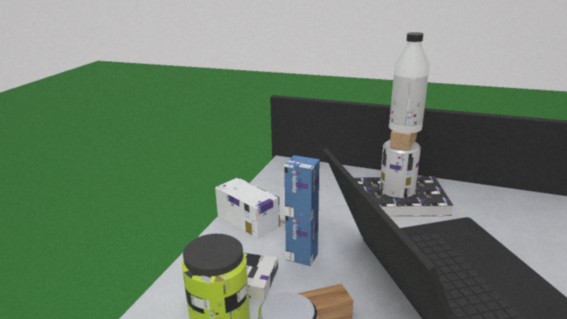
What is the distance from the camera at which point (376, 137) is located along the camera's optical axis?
114.5 cm

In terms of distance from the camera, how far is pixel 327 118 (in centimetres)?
117.1

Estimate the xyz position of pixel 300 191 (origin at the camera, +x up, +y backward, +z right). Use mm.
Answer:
(-53, -771, 28)

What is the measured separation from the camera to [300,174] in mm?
758

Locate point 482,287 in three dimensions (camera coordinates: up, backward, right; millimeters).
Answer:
(-205, -755, 317)

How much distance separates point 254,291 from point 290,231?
12.6cm

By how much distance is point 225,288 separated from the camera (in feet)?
1.984

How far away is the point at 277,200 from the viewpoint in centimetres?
91.5

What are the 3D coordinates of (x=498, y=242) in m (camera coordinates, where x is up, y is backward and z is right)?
(-0.153, -0.867, 0.391)

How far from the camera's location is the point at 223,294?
607 millimetres

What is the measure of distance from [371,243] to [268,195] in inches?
8.82

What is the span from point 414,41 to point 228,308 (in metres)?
0.587

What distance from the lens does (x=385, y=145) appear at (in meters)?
0.976

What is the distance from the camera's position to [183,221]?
2547 mm

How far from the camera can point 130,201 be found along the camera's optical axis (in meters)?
2.754
